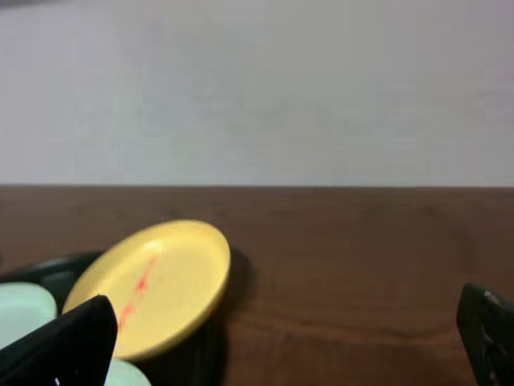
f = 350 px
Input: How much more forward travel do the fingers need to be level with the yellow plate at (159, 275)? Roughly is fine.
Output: 249 mm
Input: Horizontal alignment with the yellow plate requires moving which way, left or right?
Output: left
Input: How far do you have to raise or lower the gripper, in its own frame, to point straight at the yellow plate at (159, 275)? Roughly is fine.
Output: 181 mm down
